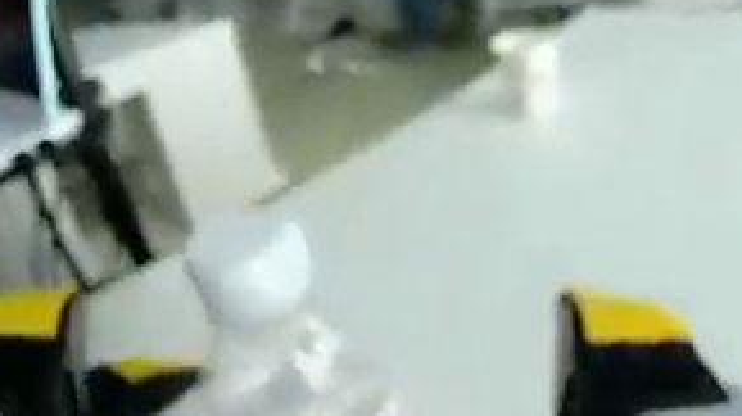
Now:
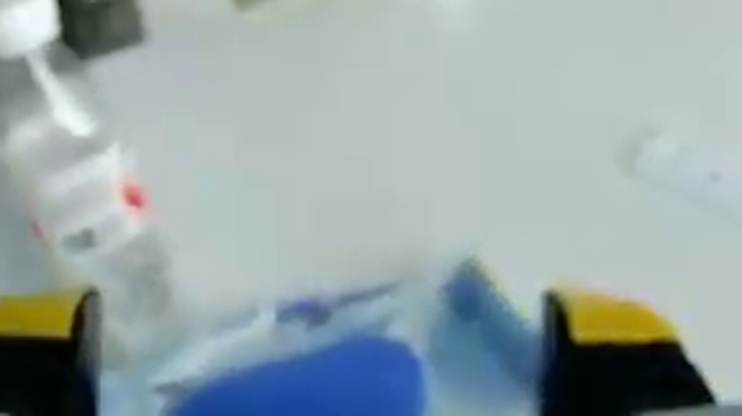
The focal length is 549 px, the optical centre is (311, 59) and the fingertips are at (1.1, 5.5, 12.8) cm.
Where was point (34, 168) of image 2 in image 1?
out of view
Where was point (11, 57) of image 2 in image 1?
[249, 318]
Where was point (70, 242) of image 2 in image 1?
out of view
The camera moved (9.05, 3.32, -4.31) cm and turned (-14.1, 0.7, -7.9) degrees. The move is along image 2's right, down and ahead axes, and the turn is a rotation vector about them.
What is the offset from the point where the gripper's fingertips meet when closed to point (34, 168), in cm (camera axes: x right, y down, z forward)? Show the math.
In image 1: out of view, so can't triangulate
Depth by eye ~ 19.2 cm
Right of the camera ~ -10.8 cm
Down from the camera ~ 4.3 cm
From the fingertips = (right, down, depth) - fingertips = (-10.8, 4.3, 19.2) - (1.1, 5.5, 12.8) = (-11.9, -1.2, 6.4) cm
Between the fingers? no
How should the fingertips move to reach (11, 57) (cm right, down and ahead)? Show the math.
In image 1: (249, 318)
Lens distortion: too large to triangulate
Depth by eye ~ 18.7 cm
Right of the camera ~ -11.4 cm
Down from the camera ~ 0.0 cm
From the fingertips = (right, down, depth) - fingertips = (-11.4, 0.0, 18.7) - (1.1, 5.5, 12.8) = (-12.5, -5.5, 5.9) cm
Between the fingers? no
